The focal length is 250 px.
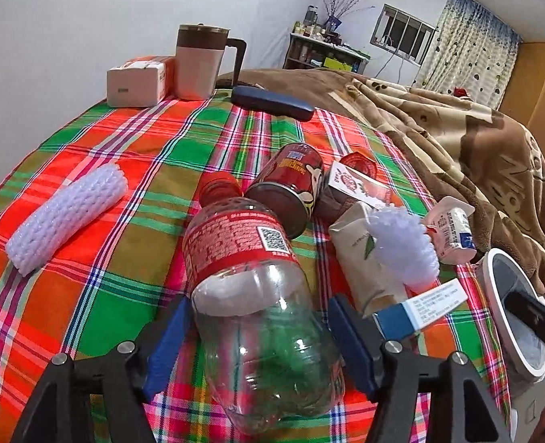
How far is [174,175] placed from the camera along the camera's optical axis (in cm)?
21.7

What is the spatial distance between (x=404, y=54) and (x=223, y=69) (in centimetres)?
189.2

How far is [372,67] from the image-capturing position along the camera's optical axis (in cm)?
203.2

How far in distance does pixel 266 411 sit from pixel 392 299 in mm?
91

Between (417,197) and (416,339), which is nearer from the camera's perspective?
(416,339)

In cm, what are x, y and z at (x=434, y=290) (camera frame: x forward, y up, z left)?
(12.4, -4.1, -10.1)

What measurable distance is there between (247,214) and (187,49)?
0.358m

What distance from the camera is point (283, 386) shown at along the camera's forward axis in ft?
0.256

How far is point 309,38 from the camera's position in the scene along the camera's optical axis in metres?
1.804

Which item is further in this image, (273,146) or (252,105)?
(252,105)

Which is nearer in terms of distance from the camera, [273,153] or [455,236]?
[455,236]

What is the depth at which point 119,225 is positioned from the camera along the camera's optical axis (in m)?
0.162

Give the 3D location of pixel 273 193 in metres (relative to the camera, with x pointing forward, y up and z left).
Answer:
(0.169, 0.019, -0.001)

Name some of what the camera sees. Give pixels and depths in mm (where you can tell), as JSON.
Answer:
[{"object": "small white yogurt cup", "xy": [451, 232], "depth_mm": 219}, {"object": "white foam net sleeve", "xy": [400, 248]}, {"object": "red snack can", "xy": [290, 188], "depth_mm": 167}, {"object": "pink-and-white box", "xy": [139, 81], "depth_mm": 290}, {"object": "red-and-white carton", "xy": [356, 186], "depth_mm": 223}, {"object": "pink lidded mug", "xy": [201, 61], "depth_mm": 331}]

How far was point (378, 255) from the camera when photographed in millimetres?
137

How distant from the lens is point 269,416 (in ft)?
0.245

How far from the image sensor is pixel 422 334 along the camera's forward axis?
0.533 feet

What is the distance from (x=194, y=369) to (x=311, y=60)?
2.491 m
